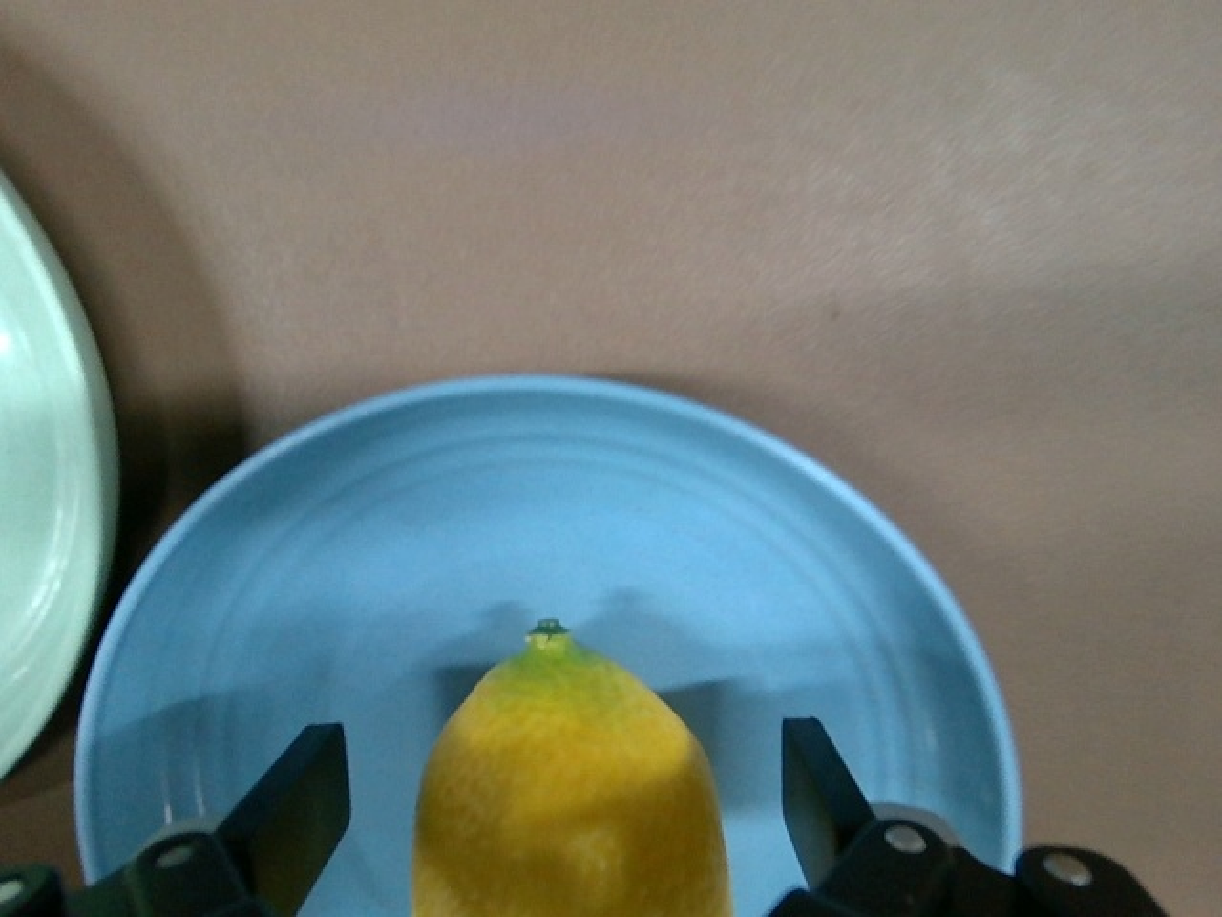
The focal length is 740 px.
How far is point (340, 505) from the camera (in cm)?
15.6
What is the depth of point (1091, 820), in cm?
17.8
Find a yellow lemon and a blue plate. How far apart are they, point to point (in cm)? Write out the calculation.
Yellow lemon: pixel (569, 793), depth ≈ 12.1 cm
Blue plate: pixel (382, 554), depth ≈ 16.2 cm
Offset in the image plane ≈ 5.5 cm
Depth offset = 16.2 − 12.1 = 4.1 cm
Straight-line distance = √(offset in the image plane² + depth offset²) = √(5.5² + 4.1²) = 6.9 cm
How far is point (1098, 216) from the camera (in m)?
0.15
